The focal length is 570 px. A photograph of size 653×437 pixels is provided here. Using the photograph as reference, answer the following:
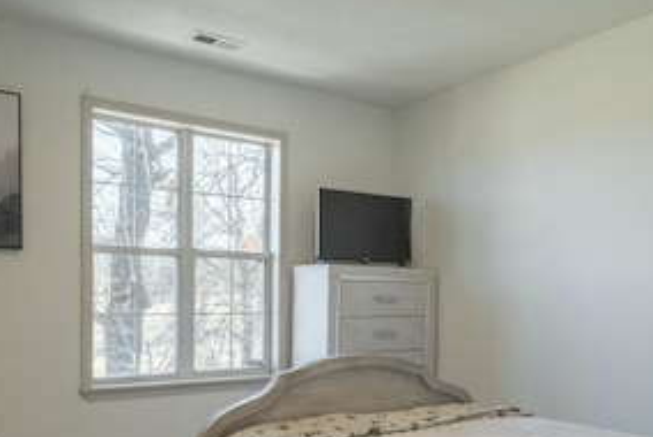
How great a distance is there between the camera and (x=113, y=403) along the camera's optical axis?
118 inches

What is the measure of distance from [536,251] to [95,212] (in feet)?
8.27

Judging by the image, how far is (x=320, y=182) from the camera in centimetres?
402

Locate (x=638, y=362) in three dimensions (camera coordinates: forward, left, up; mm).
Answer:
(2900, -1525, -737)

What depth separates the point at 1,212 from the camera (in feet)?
8.97

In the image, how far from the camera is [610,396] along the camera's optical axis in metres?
2.98

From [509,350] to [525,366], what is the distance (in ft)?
0.44

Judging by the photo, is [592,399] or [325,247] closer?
[592,399]

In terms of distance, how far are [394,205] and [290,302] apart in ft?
3.30

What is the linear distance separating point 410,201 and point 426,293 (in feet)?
2.30

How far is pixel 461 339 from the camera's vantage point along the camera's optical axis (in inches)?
148

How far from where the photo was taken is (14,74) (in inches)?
114

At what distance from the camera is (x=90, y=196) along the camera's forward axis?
306 centimetres

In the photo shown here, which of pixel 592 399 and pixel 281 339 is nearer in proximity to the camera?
pixel 592 399

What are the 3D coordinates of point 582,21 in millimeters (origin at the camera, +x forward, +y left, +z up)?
(3151, -1254, 940)

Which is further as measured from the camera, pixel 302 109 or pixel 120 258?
pixel 302 109

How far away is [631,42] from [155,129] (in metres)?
2.56

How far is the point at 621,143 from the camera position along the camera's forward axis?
314cm

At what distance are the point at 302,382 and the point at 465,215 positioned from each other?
7.07ft

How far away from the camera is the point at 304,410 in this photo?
200 cm

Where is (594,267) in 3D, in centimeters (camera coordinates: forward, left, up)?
(314, -139, -29)
